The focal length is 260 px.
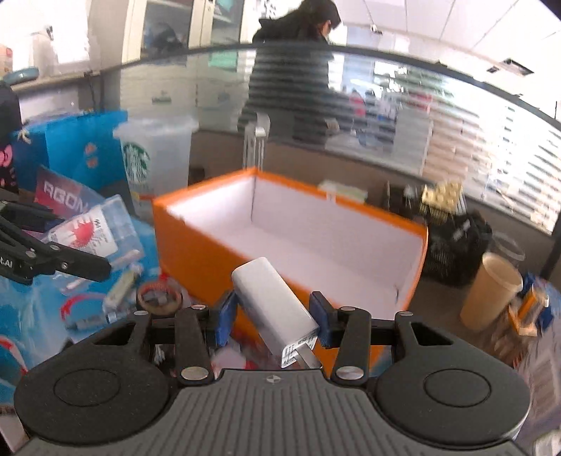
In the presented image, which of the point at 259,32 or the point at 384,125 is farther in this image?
the point at 259,32

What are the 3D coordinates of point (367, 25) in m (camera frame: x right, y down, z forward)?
(1.592, -3.617, 3.500)

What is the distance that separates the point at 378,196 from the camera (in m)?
0.482

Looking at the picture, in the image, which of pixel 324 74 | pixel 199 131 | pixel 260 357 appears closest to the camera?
pixel 260 357

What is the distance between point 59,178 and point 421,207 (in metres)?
0.708

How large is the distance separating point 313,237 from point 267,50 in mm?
402

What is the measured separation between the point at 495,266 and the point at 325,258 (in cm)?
26.8

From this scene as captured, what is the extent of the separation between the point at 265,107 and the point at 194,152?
0.245 m

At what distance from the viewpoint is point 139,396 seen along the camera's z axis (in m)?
0.042

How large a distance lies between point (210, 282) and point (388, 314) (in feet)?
0.730

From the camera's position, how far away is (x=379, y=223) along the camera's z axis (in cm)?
33.4

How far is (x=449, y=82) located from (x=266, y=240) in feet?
1.428

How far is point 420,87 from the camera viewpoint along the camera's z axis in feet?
1.224

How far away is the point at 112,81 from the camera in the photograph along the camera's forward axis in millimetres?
729

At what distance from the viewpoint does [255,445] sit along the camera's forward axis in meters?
0.034

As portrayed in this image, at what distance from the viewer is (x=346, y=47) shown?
1.314 feet

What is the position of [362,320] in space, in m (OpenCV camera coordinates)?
(0.029, 0.032, 0.085)

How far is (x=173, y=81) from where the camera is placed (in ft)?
1.992

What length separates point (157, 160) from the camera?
1.302 feet

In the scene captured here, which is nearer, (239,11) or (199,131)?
(199,131)

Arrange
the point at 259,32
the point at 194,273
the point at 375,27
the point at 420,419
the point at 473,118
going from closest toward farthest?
1. the point at 420,419
2. the point at 194,273
3. the point at 473,118
4. the point at 259,32
5. the point at 375,27

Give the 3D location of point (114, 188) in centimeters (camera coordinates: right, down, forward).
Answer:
(-42.0, -10.4, 57.2)

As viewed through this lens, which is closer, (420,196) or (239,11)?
(420,196)
